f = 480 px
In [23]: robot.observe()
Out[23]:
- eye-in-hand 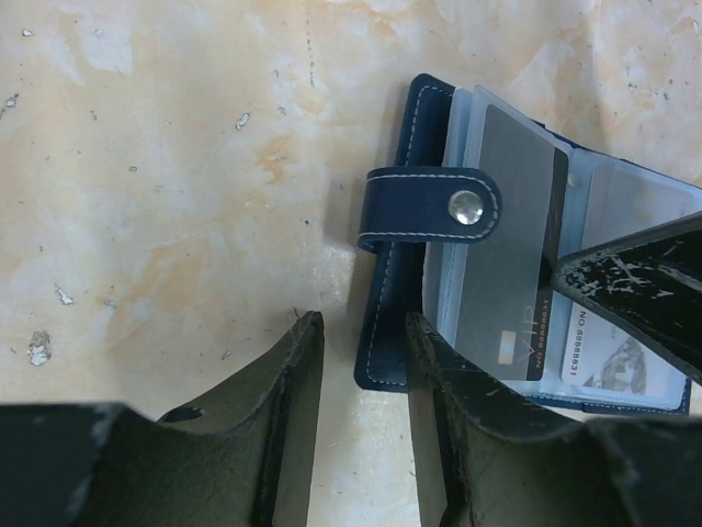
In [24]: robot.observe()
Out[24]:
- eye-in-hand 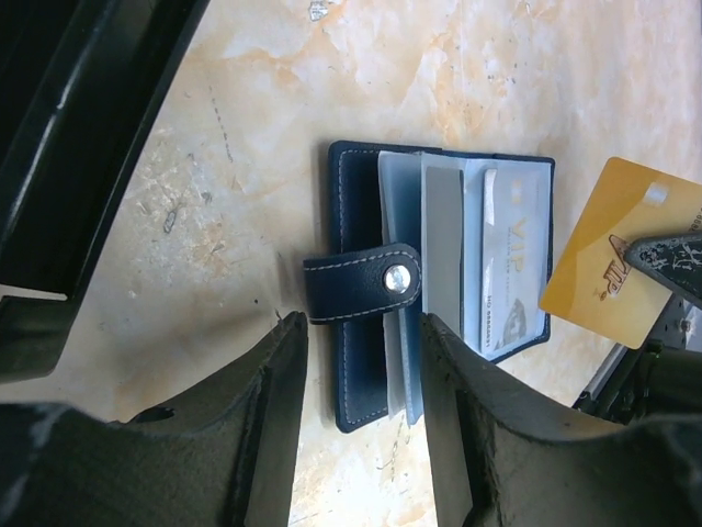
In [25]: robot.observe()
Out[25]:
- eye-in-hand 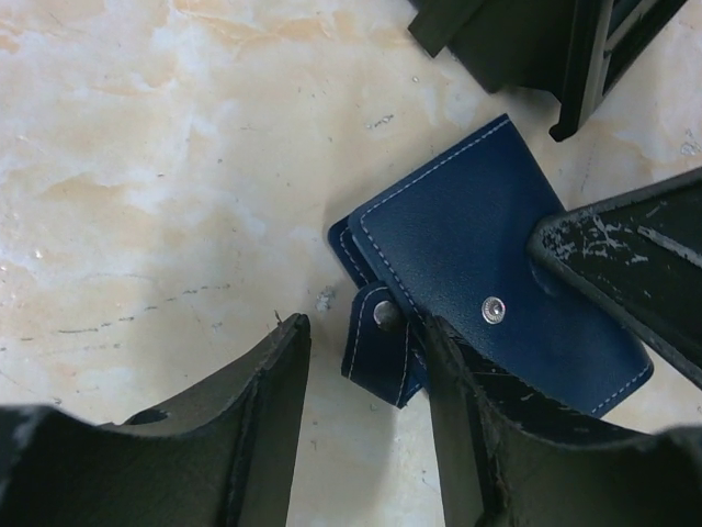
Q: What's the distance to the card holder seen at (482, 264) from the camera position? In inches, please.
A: 5.9
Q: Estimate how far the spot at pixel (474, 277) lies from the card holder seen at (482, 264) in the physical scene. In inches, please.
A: 0.2
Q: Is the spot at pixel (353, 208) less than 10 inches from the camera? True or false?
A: true
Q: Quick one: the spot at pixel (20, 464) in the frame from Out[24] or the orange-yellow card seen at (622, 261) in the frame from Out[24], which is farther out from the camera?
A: orange-yellow card seen at (622, 261) in the frame from Out[24]
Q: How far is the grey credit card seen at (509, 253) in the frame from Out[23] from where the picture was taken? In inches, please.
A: 6.2
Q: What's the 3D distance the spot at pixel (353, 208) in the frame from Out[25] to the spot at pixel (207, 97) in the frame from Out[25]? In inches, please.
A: 2.3
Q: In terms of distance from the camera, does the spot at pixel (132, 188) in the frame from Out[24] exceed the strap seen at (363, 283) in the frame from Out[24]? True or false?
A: false
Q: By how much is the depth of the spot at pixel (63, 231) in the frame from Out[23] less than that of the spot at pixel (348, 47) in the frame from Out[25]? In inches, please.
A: 1.2
